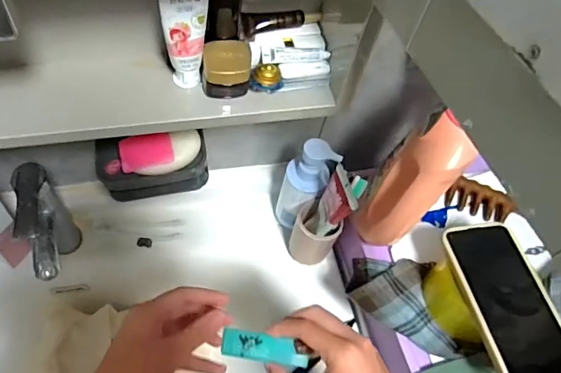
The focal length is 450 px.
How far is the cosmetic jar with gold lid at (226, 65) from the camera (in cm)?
43.0
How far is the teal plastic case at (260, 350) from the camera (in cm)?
39.4
